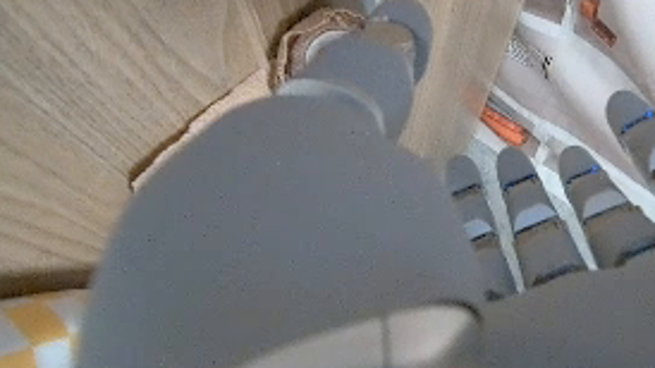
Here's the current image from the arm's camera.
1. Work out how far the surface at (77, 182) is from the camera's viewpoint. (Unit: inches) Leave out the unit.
10.2
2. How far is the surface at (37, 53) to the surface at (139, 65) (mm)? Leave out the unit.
40
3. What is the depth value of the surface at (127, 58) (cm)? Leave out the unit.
22.8
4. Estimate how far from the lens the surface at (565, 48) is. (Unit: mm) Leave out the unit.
617
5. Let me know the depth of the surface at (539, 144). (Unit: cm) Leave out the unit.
82.8
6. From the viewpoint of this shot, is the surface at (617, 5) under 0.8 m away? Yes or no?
yes
